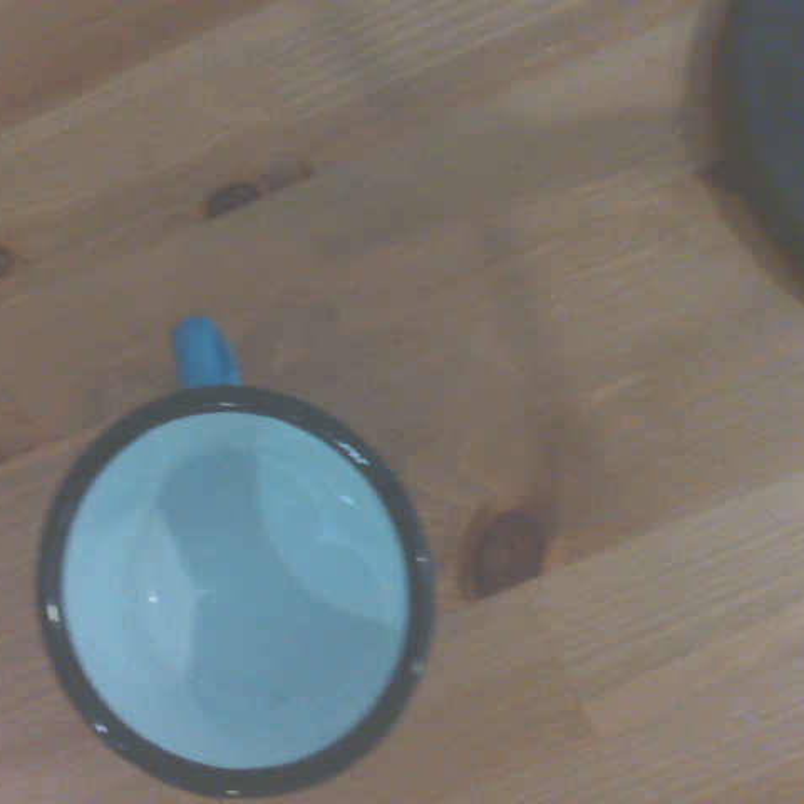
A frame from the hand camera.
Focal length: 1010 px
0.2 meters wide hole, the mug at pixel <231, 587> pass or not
Yes
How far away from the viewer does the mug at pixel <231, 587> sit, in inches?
Approximately 12.0 inches
